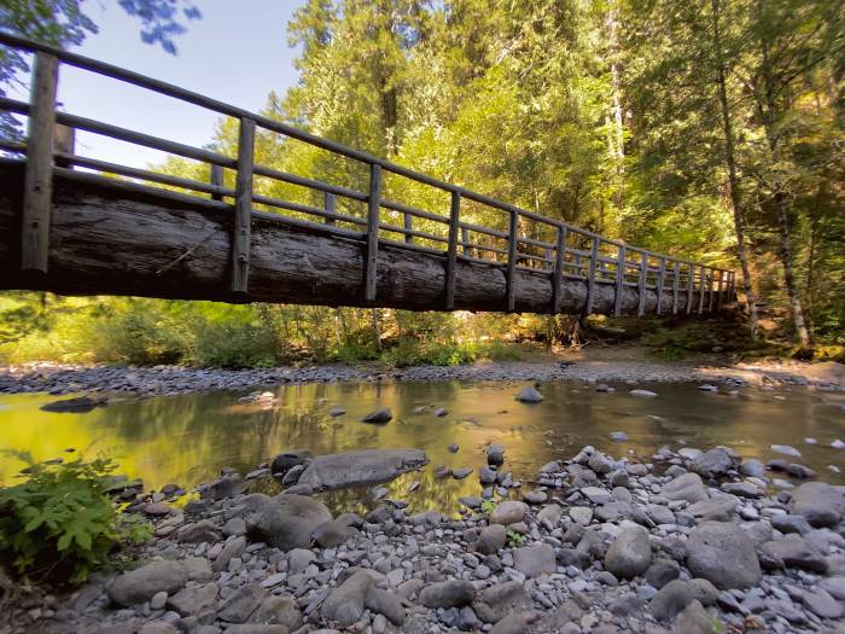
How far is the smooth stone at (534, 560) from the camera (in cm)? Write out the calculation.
Edge pixels: (513, 559), (556, 559)
Actual span ≈ 35.9 cm
Apparent span = 556 − 513 = 43 px
Focal length ≈ 400 px
Distance from the camera = focal length × actual span ÷ apparent span = 400 × 35.9 ÷ 43 = 334.0 cm
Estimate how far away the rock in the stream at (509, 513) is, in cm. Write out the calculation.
Edge pixels: (490, 515), (528, 509)
Actual span ≈ 39.6 cm
Apparent span = √((528 − 490)² + (515 − 509)²) = 38 px
Distance from the camera = focal length × actual span ÷ apparent span = 400 × 39.6 ÷ 38 = 416.8 cm
